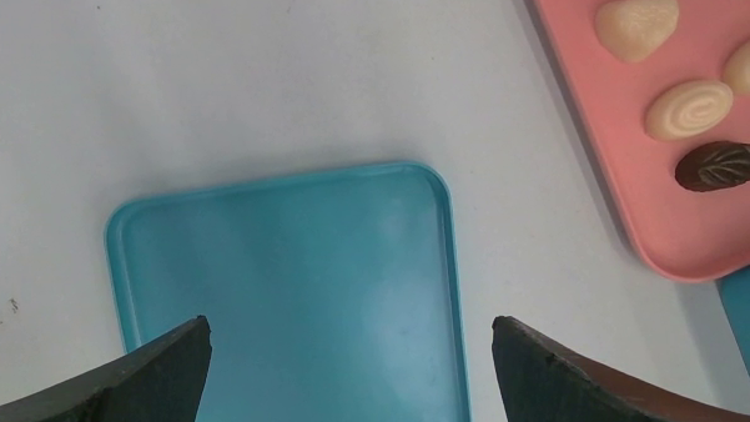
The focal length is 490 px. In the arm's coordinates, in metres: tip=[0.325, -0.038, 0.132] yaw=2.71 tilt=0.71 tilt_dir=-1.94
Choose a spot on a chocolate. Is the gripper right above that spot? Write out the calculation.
Chocolate: pixel (715, 166)
Spot straight below the gripper: (363, 262)
Gap right in the image ~ 0.174 m
Gap up in the image ~ 0.050 m
Image right, in the arm's axes = (cos(yaw), sin(yaw)) = (cos(2.71), sin(2.71)) = (-0.908, 0.418)
Image up, in the arm's axes = (-sin(yaw), cos(yaw)) = (-0.418, -0.908)
Move = gap right * image right + gap up * image up = 0.174 * (-0.908, 0.418) + 0.050 * (-0.418, -0.908) = (-0.179, 0.027) m
Target = tip + move = (0.325, -0.038) + (-0.179, 0.027) = (0.146, -0.011) m
Distance to move = sqrt((-0.179)**2 + 0.027**2) = 0.181 m
Lined up (within 0.02 m)? 0.181 >= 0.02, so no
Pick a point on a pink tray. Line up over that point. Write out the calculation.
Pink tray: pixel (690, 237)
Spot straight below the gripper: (363, 262)
Gap right in the image ~ 0.174 m
Gap up in the image ~ 0.013 m
Image right, in the arm's axes = (cos(yaw), sin(yaw)) = (cos(2.71), sin(2.71)) = (-0.908, 0.418)
Image up, in the arm's axes = (-sin(yaw), cos(yaw)) = (-0.418, -0.908)
Move = gap right * image right + gap up * image up = 0.174 * (-0.908, 0.418) + 0.013 * (-0.418, -0.908) = (-0.163, 0.061) m
Target = tip + move = (0.325, -0.038) + (-0.163, 0.061) = (0.162, 0.023) m
Distance to move = sqrt((-0.163)**2 + 0.061**2) = 0.174 m
Lined up before the move (within 0.02 m)? 0.174 >= 0.02, so no
